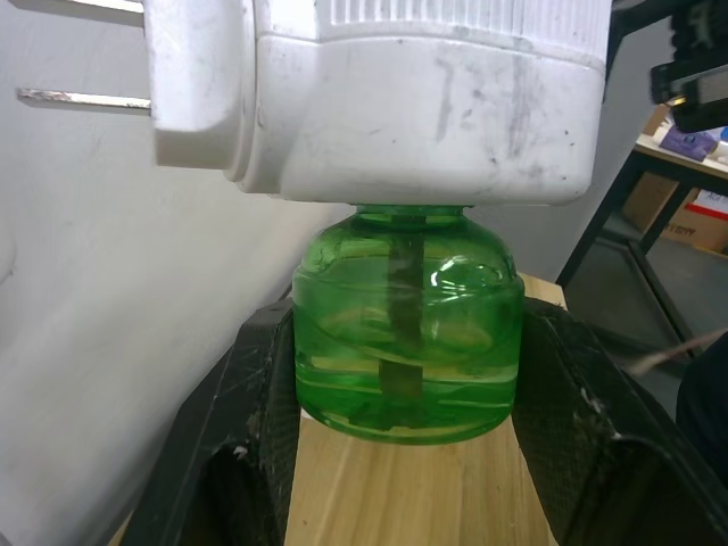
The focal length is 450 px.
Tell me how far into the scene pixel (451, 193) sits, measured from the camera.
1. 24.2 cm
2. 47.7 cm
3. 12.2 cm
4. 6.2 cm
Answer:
4
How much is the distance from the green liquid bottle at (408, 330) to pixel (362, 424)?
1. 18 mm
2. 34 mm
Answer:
1
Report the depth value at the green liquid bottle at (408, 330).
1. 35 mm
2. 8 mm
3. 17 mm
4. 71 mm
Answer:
4
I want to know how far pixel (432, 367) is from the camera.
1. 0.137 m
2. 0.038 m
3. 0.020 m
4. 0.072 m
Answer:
4
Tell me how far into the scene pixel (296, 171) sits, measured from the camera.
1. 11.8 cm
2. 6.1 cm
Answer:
2
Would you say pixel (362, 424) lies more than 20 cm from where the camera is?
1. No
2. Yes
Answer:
1
